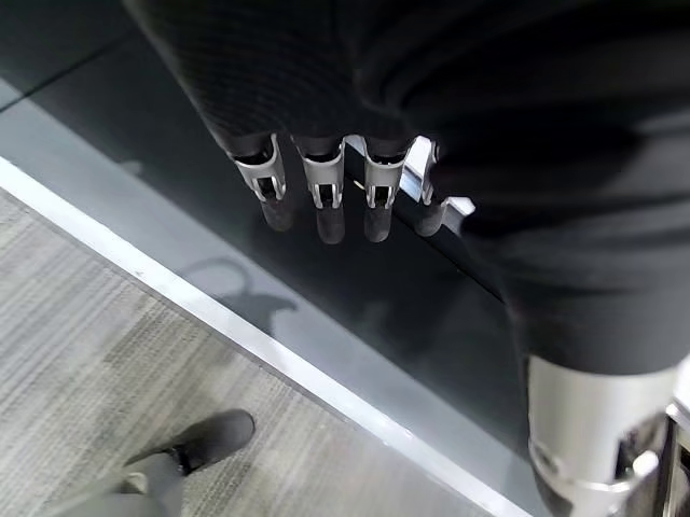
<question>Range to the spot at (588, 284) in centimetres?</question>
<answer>5.6</answer>
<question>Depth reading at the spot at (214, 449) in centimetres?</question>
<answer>45.2</answer>
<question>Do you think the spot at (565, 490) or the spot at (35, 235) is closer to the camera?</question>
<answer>spot at (565, 490)</answer>
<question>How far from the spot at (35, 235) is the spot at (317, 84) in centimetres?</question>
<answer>55.4</answer>
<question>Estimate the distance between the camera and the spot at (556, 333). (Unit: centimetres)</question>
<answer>6.5</answer>
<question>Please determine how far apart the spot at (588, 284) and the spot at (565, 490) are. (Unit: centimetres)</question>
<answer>5.6</answer>
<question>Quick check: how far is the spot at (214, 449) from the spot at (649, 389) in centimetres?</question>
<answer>50.3</answer>
